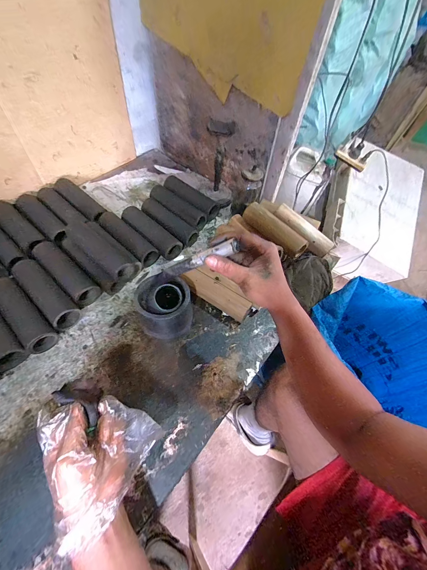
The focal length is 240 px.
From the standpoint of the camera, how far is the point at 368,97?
3.895 feet

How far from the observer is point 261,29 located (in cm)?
50.4

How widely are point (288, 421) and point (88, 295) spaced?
47.6 centimetres

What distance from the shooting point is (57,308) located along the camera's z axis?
0.493 meters

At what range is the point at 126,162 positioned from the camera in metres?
0.839

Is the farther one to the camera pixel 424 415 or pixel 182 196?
pixel 182 196

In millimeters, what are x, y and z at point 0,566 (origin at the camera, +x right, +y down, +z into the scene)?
(-277, 367, 307)

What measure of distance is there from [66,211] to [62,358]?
385mm

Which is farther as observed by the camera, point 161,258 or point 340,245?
point 340,245

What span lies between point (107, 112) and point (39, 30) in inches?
7.92

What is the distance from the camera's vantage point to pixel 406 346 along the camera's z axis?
22.15 inches

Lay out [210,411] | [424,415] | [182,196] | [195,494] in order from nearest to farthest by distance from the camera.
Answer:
[210,411]
[424,415]
[182,196]
[195,494]

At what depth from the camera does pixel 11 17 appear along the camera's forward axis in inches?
18.79

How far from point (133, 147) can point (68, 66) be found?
0.873 feet

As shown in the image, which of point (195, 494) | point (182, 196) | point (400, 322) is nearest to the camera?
point (400, 322)

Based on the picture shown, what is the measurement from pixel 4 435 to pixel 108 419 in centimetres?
23.0

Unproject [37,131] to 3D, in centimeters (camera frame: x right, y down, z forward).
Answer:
(-43.2, -37.5, 60.7)

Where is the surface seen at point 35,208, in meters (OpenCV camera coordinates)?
(-0.463, -0.198, 0.637)

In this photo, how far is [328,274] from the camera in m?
0.623

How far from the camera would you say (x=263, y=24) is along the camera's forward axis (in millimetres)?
498

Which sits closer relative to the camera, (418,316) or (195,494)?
(418,316)

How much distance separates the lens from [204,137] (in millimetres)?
739

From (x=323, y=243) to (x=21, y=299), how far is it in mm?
702
